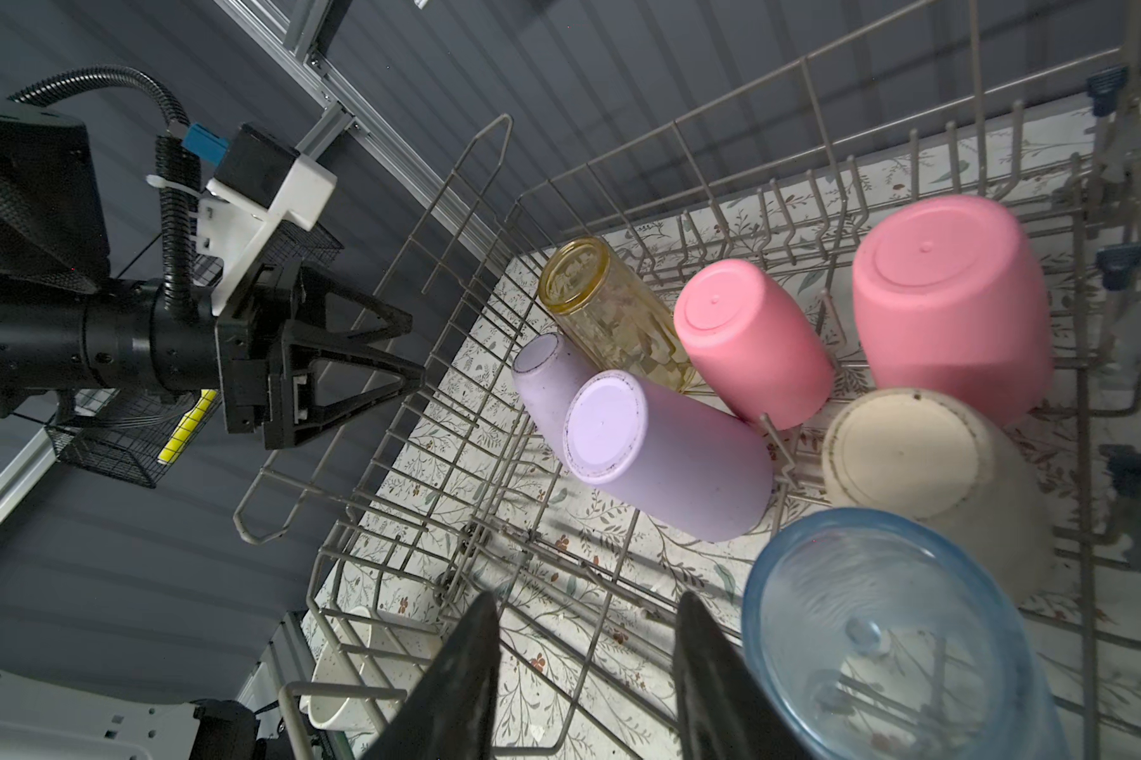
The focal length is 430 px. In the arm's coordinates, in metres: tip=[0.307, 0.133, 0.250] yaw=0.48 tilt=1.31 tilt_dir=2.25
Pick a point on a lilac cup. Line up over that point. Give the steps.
Lilac cup: at (653, 447)
Going straight down, the gripper lands at: (838, 731)
Error right in the picture ≈ -0.015 m
Error up in the picture ≈ 0.093 m
Picture right, in the arm's axes = (cos(yaw), sin(yaw)) = (cos(0.48), sin(0.48)) = (0.887, 0.462)
Picture up, in the arm's axes = (-sin(yaw), cos(yaw)) = (-0.462, 0.887)
Move = error right × picture right + error up × picture up = -0.015 × (0.887, 0.462) + 0.093 × (-0.462, 0.887) = (-0.056, 0.076) m
Goal = tip + move = (0.307, 0.133) + (-0.056, 0.076) = (0.251, 0.209) m
Distance to move = √((-0.056)² + 0.076²) = 0.094 m
Already lined up (within 0.02 m)? 0.094 ≥ 0.02, so no
